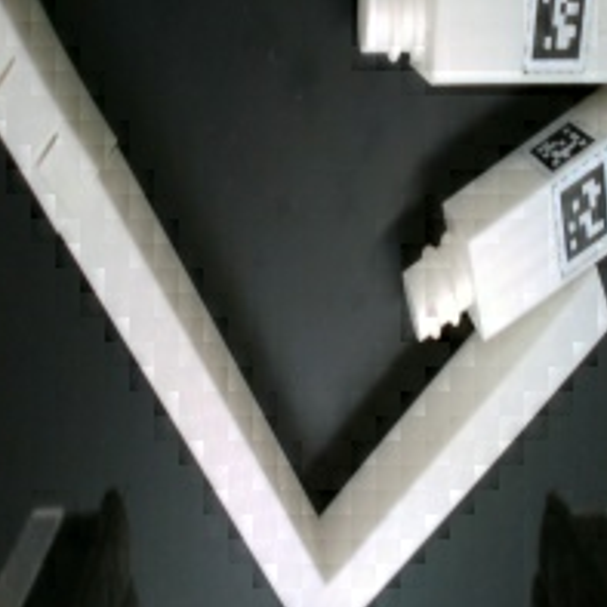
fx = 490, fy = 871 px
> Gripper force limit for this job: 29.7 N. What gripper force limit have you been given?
29.7 N
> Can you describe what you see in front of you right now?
A white V-shaped piece lies on a dark surface, with two white block-like objects with threaded ends and black-and-white square codes at the right, one of them tilted along the V's right arm.
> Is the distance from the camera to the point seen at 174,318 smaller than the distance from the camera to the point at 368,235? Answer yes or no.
yes
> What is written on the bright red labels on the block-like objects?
The labels aren't red; they're black-and-white square codes.
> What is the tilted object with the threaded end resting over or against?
The right arm of the white V-shaped piece
